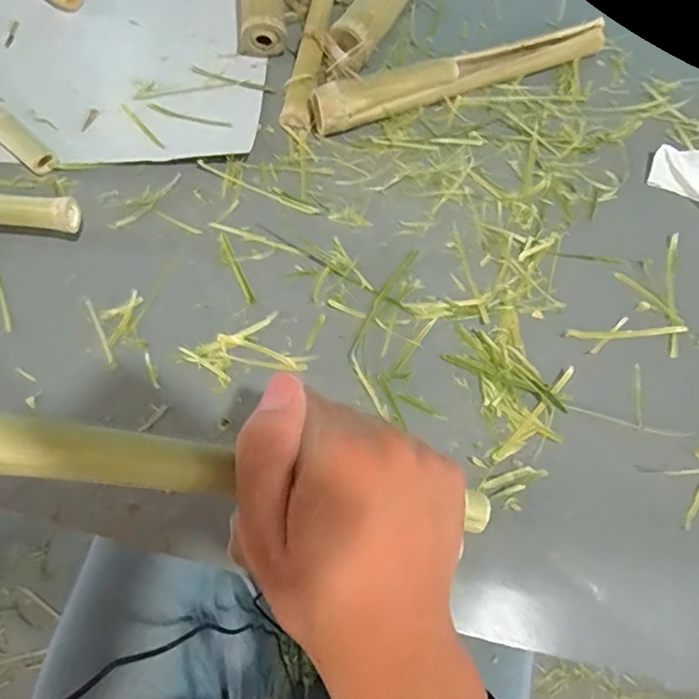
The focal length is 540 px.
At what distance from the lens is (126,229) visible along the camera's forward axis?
374 millimetres

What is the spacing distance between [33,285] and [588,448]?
0.355 m

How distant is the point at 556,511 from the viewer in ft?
0.938

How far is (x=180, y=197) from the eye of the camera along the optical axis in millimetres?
387

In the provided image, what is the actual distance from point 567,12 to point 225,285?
1.365 feet

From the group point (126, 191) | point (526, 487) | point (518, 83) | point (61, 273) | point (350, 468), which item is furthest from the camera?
point (518, 83)

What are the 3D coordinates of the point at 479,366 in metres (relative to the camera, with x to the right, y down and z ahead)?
(0.079, 0.011, 0.330)

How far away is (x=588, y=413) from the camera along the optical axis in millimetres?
317

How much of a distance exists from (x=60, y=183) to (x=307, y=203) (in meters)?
0.177

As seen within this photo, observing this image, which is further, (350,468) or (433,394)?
(433,394)

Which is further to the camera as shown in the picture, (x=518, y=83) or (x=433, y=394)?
(x=518, y=83)

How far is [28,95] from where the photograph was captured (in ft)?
1.406

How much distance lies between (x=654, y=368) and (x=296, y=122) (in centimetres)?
30.7

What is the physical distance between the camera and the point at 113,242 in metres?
0.368

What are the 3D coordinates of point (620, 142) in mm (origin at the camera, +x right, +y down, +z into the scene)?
(210, -160, 423)

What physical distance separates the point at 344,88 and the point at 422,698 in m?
0.379

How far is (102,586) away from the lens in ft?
1.797

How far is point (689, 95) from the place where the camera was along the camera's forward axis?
0.446 meters

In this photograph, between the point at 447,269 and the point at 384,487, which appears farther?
the point at 447,269

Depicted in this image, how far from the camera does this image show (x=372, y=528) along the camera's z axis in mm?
197

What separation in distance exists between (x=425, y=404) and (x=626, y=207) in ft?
0.713

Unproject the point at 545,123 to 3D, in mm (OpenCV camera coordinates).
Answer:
(154, -177, 429)

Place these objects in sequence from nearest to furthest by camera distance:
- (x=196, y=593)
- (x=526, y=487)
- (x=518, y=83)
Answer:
(x=526, y=487), (x=518, y=83), (x=196, y=593)
